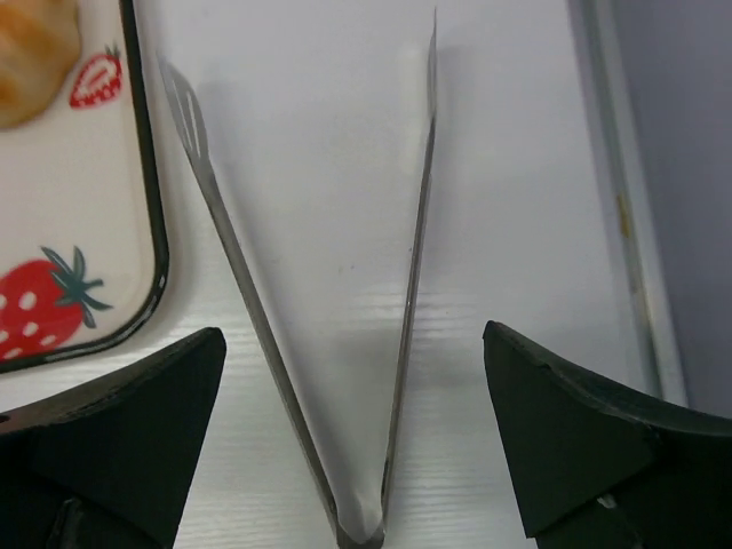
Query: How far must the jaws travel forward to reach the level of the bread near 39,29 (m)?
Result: 0.174 m in the pointing direction.
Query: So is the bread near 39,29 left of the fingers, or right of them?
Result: From what I can see, left.
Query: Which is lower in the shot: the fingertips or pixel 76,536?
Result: Pixel 76,536 is lower in the shot.
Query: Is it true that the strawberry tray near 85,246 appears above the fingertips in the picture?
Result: Yes.
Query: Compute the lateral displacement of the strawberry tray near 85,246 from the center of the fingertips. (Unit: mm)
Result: Should be 150 mm left.
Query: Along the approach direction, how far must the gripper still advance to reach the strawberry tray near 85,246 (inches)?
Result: Something like 3.6 in.
